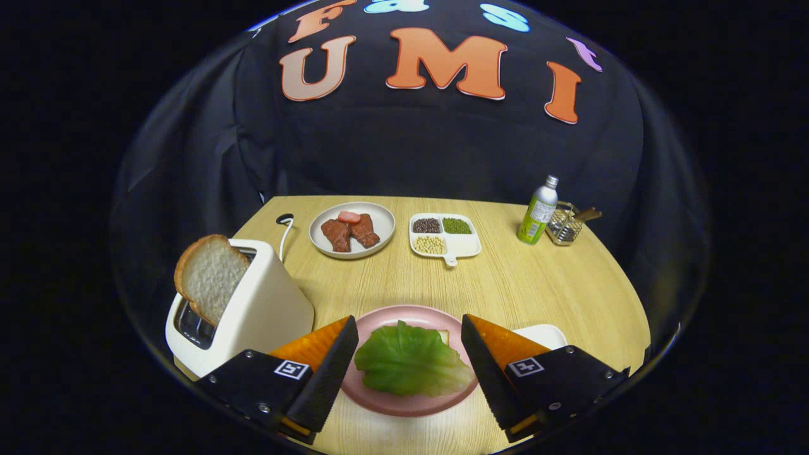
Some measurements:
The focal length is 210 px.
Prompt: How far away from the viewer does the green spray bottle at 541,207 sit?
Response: Roughly 0.413 meters.

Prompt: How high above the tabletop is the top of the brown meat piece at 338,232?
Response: Roughly 0.035 meters.

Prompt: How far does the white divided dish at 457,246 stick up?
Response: Roughly 0.018 meters.

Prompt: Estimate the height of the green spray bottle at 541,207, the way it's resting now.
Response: Roughly 0.188 meters.

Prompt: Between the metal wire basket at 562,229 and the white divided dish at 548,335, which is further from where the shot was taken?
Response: The metal wire basket.

